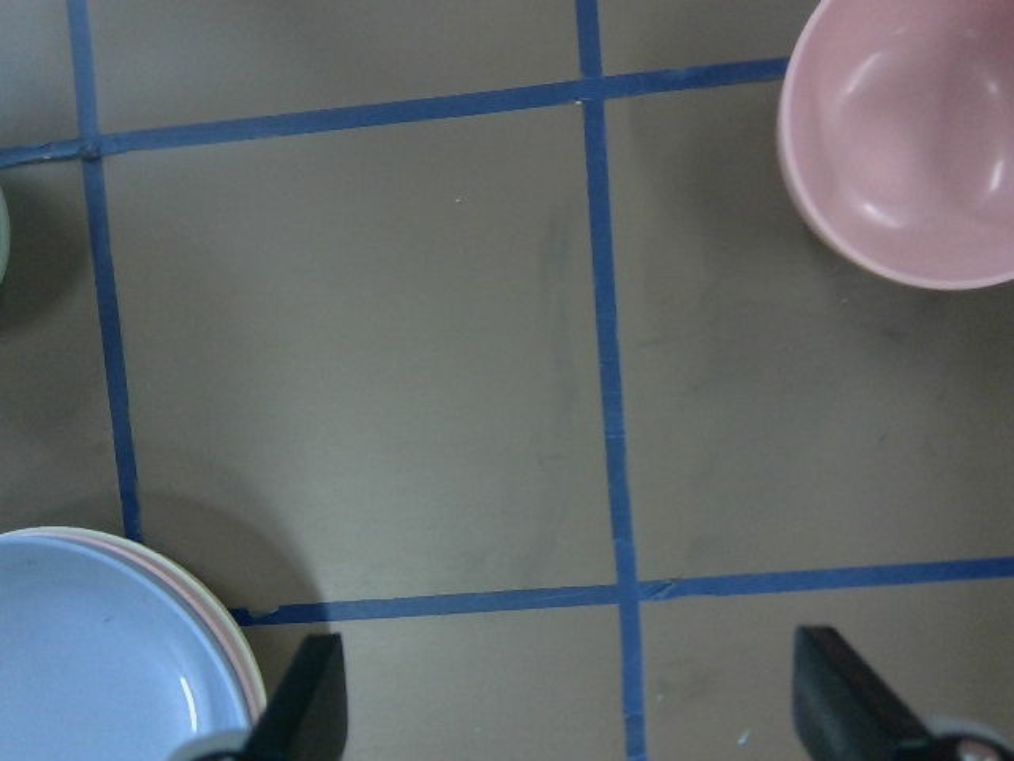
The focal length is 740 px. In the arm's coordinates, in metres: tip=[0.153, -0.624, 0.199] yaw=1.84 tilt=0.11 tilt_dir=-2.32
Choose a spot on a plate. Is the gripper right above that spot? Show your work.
Plate: at (114, 674)
Spot straight below the gripper: (561, 492)
Offset right in the image ~ -0.229 m
Offset up in the image ~ -0.090 m
Image right, in the arm's axes = (cos(yaw), sin(yaw)) = (cos(1.84), sin(1.84)) = (-0.266, 0.964)
Image up, in the arm's axes = (-sin(yaw), cos(yaw)) = (-0.964, -0.266)
Move = offset right * image right + offset up * image up = -0.229 * (-0.266, 0.964) + (-0.090) * (-0.964, -0.266) = (0.148, -0.197) m
Goal = tip + move = (0.153, -0.624) + (0.148, -0.197) = (0.301, -0.821) m
Distance to move = sqrt(0.148**2 + (-0.197)**2) = 0.246 m
Lined up (within 0.02 m)? 0.246 >= 0.02, so no
